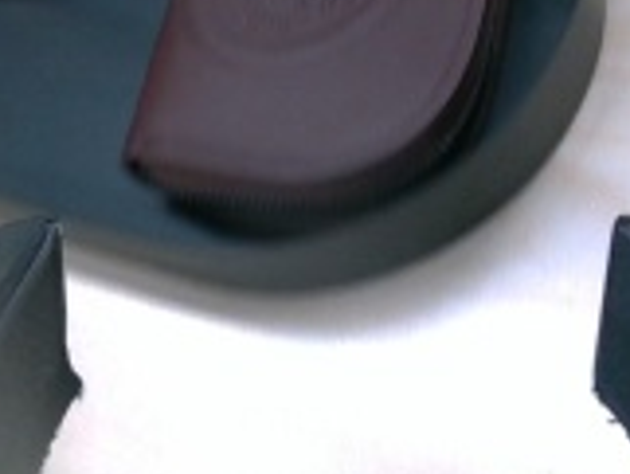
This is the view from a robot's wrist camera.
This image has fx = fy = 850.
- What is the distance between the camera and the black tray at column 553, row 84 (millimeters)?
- 178 mm
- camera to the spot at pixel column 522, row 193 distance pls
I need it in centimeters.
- 19.4 cm
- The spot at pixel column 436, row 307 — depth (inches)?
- 7.5 in
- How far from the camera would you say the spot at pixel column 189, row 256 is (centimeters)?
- 19.6 cm
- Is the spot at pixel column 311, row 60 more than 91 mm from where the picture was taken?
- yes
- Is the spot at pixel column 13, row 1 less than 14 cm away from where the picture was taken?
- no
